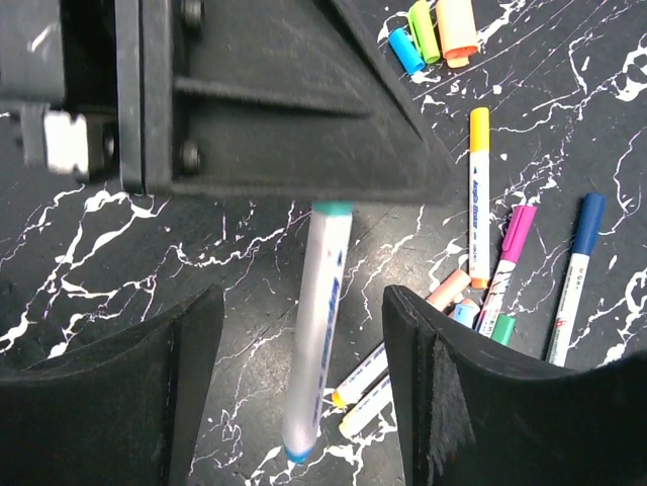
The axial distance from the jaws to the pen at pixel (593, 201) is 10.4 cm.
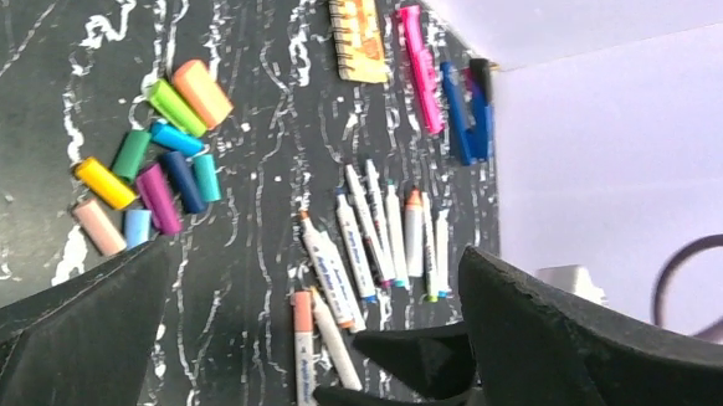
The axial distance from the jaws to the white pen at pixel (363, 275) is 15.0 cm.
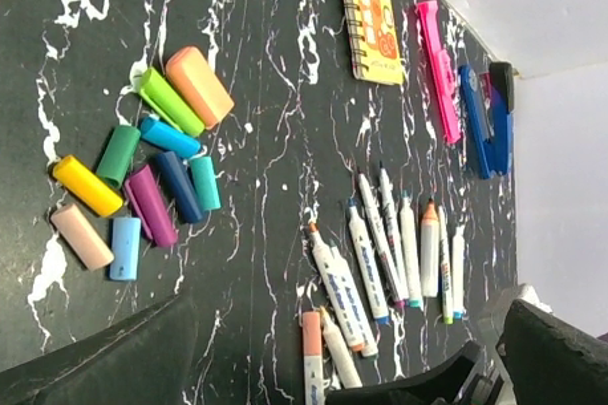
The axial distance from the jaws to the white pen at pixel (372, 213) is 22.6 cm.
